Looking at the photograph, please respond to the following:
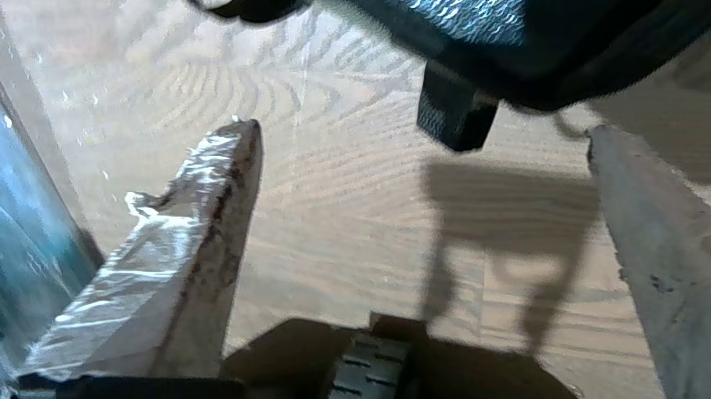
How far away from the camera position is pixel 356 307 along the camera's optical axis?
0.509m

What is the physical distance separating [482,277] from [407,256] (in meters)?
0.067

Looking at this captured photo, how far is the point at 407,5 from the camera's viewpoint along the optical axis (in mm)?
189

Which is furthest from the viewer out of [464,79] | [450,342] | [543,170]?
[450,342]

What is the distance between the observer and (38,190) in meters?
0.548

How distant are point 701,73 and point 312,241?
1.107ft

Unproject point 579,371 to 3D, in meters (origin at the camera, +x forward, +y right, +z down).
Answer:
(0.460, 0.206, 0.158)

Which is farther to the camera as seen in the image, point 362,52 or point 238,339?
point 238,339

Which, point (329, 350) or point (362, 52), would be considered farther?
point (329, 350)

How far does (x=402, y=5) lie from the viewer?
190 mm

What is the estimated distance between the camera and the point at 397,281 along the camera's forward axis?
474 millimetres

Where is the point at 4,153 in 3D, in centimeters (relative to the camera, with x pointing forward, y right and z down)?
(52.3, -35.1, -4.7)

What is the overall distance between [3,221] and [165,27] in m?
0.291

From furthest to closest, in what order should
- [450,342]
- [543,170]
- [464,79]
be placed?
[450,342]
[543,170]
[464,79]

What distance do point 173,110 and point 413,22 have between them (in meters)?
0.323

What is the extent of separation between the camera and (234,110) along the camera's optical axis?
17.14 inches

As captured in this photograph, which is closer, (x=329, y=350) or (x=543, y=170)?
(x=543, y=170)

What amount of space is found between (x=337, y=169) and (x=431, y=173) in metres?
0.081

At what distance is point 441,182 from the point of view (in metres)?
0.404

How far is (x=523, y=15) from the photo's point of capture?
0.575ft

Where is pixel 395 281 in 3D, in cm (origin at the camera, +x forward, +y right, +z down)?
(47.5, 3.8, 7.6)

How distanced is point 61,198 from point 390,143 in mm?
387

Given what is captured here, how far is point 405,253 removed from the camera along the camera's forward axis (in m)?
0.454
